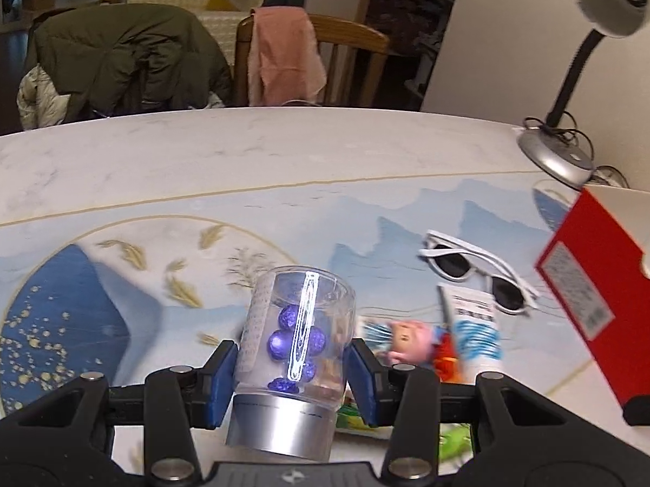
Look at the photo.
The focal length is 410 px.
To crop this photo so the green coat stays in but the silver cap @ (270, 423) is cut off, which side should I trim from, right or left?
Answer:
right
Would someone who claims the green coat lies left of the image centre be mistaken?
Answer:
no
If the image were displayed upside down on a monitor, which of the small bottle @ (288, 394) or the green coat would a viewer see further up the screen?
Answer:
the small bottle
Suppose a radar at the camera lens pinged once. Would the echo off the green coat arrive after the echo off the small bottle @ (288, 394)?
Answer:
yes
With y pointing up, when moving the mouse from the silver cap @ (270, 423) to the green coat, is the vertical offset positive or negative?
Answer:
positive
